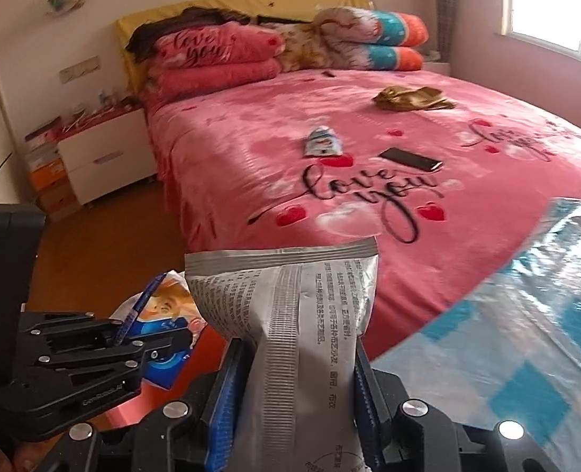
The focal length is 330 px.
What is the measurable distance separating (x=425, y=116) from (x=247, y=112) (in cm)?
62.0

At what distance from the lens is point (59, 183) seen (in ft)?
4.896

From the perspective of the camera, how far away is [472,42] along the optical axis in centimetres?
220.9

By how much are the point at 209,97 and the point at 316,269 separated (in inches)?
59.29

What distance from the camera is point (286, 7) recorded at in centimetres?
185.1

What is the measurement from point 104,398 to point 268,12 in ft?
7.577

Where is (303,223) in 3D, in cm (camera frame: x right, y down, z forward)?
(2.0, -2.0, 49.3)

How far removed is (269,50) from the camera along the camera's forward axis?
1.488m

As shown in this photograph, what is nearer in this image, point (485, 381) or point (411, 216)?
point (485, 381)

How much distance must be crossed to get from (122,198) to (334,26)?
1.623 m

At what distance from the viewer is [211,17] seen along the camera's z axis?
1.400 m

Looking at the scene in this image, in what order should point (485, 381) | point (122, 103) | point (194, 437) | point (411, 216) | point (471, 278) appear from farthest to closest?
1. point (122, 103)
2. point (411, 216)
3. point (471, 278)
4. point (485, 381)
5. point (194, 437)

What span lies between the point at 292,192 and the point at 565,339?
1.604ft

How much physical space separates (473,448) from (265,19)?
89.74 inches

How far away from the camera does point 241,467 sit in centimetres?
8.8

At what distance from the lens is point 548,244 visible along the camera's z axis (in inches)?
10.71

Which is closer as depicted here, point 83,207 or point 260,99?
point 260,99

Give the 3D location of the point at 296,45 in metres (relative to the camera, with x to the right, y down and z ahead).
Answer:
(0.028, -1.141, 1.711)

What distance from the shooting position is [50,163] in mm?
1413

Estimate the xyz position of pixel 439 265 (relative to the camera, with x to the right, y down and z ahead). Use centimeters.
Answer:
(20.2, 3.7, 40.9)

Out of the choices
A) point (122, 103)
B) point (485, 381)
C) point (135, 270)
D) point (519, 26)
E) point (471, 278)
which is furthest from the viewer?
point (519, 26)

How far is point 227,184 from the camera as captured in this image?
27.42 inches

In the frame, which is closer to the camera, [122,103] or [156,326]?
[156,326]
